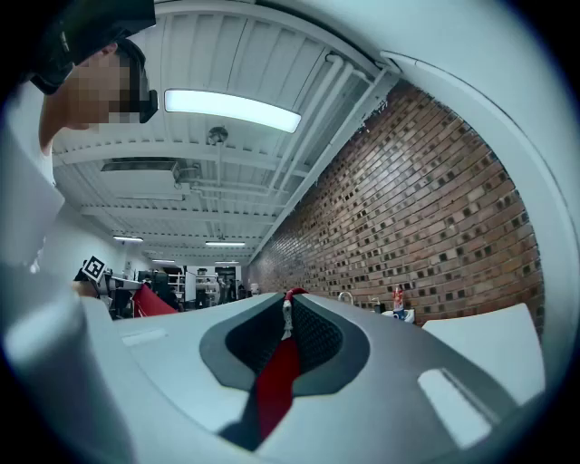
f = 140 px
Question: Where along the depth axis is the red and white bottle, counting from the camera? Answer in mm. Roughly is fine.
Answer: 698 mm

